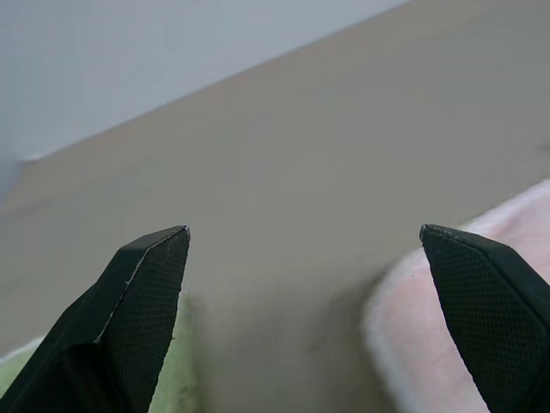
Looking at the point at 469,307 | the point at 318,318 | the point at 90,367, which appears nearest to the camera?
the point at 90,367

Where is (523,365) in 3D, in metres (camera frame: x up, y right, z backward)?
(-0.029, 0.045, -0.061)

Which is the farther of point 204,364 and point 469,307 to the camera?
point 204,364

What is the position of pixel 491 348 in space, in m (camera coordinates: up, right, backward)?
(-0.030, 0.045, -0.071)

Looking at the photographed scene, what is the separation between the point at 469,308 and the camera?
0.078 metres

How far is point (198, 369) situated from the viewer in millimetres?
191

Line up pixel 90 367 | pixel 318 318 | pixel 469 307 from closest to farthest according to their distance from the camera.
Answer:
pixel 90 367 → pixel 469 307 → pixel 318 318

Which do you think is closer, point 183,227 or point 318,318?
point 183,227

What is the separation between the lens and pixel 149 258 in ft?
0.248

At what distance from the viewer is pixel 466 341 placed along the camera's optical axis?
8.0 cm

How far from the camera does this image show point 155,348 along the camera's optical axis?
76 millimetres

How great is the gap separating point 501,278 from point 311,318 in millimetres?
135

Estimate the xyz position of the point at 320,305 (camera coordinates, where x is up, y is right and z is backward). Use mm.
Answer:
(-57, 26, -196)

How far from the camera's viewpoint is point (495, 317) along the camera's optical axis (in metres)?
0.069

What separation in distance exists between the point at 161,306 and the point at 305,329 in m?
0.124

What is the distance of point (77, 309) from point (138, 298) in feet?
0.036

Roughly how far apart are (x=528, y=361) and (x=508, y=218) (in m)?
0.167

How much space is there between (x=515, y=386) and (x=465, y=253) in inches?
1.13

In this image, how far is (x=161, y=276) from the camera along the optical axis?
0.082 meters

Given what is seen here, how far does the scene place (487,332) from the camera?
7.2cm

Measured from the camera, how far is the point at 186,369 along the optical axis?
0.616ft

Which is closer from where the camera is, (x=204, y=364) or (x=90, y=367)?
(x=90, y=367)
